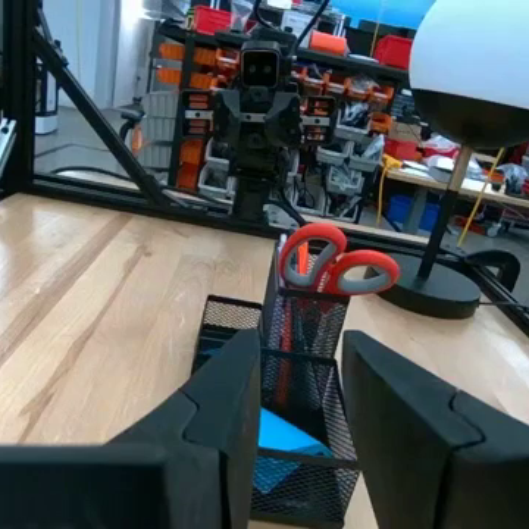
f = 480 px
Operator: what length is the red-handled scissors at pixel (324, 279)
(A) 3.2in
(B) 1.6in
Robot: (A)
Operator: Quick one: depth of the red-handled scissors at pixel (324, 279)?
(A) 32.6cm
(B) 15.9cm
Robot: (A)
